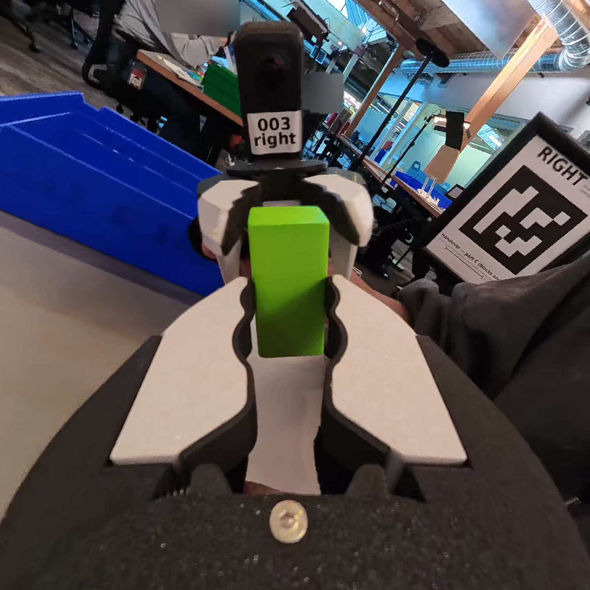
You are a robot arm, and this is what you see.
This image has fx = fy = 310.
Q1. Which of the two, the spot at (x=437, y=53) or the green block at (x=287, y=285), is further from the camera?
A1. the spot at (x=437, y=53)

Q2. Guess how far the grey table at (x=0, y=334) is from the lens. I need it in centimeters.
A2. about 25 cm

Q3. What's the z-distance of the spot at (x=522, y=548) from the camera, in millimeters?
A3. about 48 mm

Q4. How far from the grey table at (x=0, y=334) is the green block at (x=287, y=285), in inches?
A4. about 11 in

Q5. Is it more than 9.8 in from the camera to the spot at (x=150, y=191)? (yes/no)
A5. yes

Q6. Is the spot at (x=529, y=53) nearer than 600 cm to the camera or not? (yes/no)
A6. yes

